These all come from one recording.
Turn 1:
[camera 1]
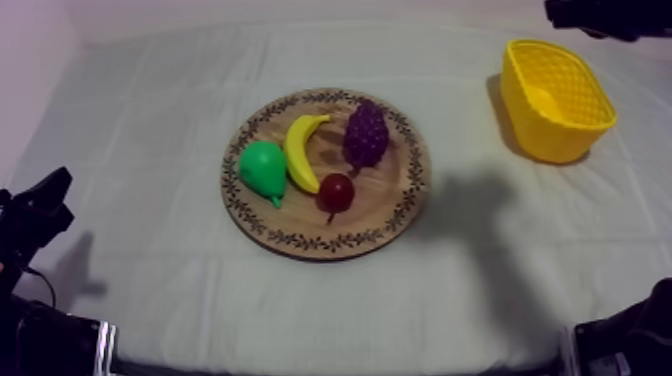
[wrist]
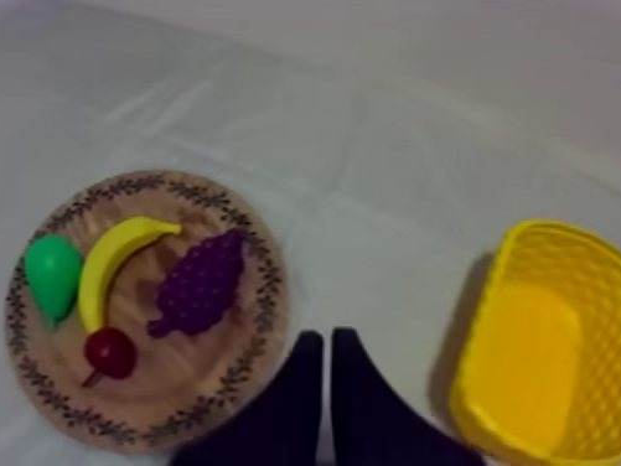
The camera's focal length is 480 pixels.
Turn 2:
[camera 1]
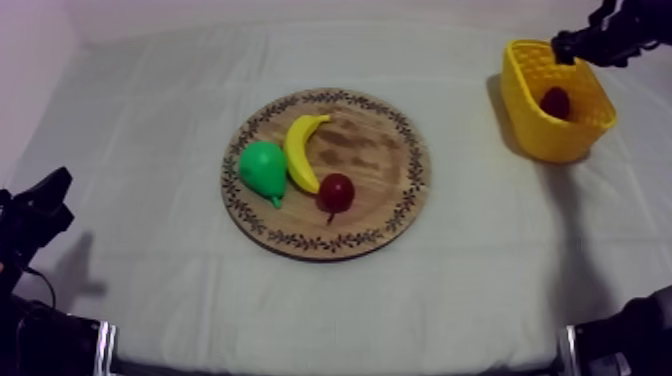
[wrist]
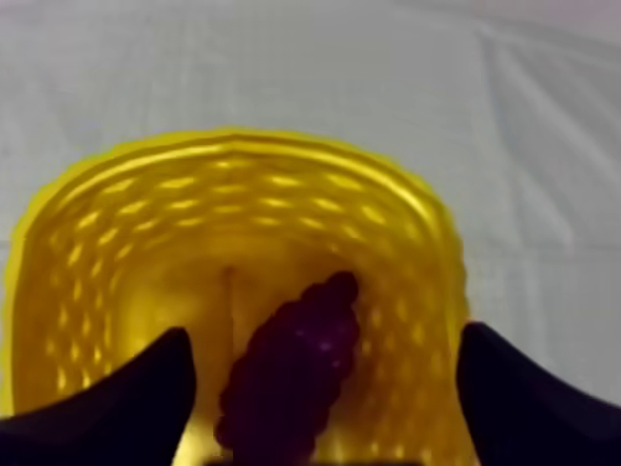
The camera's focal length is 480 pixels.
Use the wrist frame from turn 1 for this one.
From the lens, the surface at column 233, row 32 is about 649 millimetres away.
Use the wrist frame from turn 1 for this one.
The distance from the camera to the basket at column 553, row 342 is 450 millimetres.
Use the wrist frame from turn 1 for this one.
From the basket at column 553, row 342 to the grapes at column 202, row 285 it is 357 millimetres.
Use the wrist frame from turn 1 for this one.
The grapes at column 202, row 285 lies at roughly 418 millimetres from the camera.
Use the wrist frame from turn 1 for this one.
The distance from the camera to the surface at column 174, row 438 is 383 millimetres.
